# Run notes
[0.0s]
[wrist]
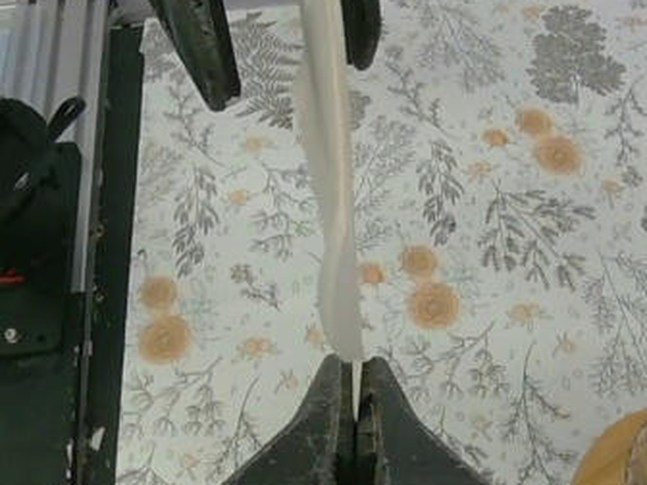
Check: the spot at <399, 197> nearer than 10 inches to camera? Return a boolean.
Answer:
false
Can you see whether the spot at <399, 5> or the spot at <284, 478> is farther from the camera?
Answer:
spot at <399, 5>
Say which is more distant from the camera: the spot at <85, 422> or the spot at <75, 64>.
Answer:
spot at <75, 64>
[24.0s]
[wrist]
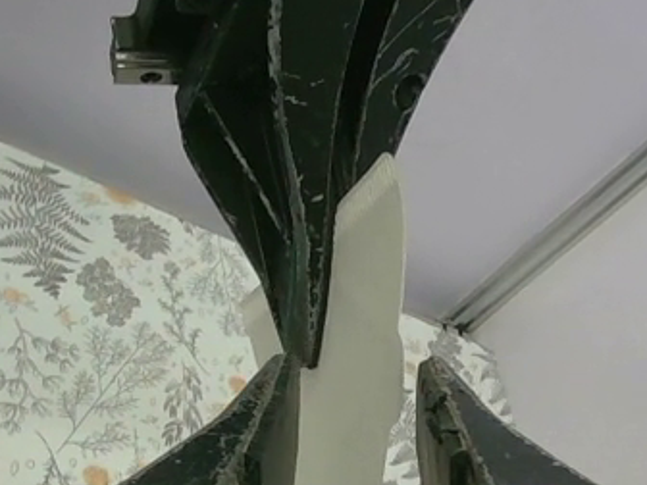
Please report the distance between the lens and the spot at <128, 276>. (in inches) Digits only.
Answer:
27.6
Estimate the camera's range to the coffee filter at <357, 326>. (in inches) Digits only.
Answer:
7.8
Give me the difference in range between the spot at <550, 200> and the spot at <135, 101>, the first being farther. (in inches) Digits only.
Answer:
6.0
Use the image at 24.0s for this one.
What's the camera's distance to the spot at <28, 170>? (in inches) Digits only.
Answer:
28.1
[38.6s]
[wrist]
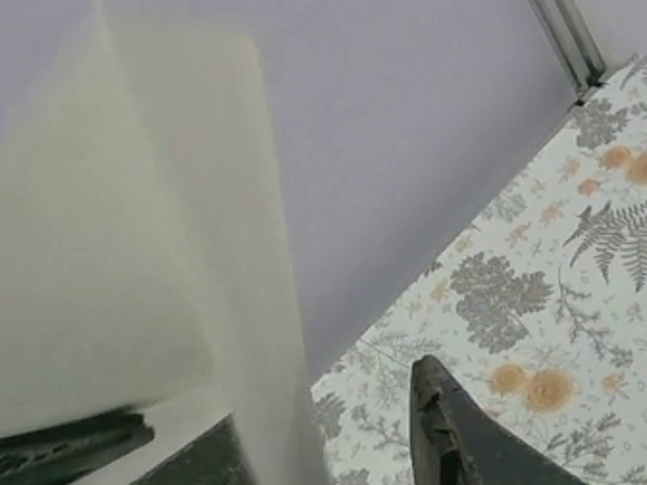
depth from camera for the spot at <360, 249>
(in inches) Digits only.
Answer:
31.8
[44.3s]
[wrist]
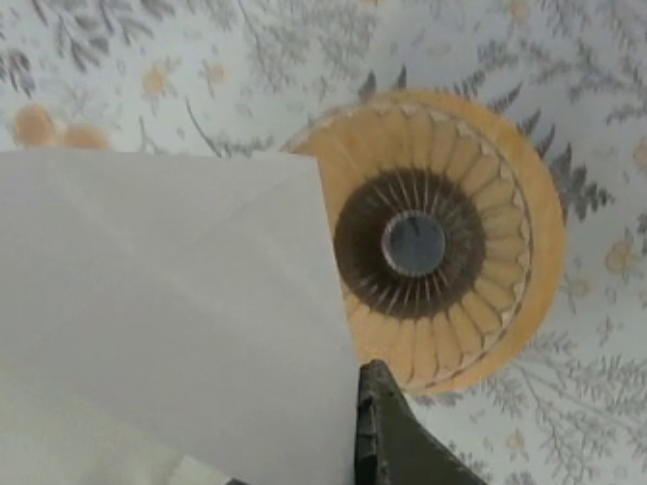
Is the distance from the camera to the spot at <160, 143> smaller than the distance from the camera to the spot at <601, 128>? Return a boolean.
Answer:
false
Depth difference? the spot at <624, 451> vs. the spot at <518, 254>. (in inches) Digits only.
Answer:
5.0
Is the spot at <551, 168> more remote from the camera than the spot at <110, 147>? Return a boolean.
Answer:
false
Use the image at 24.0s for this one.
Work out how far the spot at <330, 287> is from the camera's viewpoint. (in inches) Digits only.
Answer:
7.9
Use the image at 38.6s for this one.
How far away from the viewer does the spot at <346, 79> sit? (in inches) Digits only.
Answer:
29.0
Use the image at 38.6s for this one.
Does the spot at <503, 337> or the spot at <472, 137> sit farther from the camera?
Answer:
spot at <472, 137>
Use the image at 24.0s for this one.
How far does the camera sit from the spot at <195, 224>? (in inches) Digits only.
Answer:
33.7
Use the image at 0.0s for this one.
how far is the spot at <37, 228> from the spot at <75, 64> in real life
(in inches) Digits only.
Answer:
8.6
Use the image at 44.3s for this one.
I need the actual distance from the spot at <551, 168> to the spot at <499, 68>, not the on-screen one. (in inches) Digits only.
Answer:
2.5
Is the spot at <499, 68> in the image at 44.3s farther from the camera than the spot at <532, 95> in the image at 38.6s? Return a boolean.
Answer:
false
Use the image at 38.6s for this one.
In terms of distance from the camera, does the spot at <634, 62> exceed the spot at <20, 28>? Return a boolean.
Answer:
true
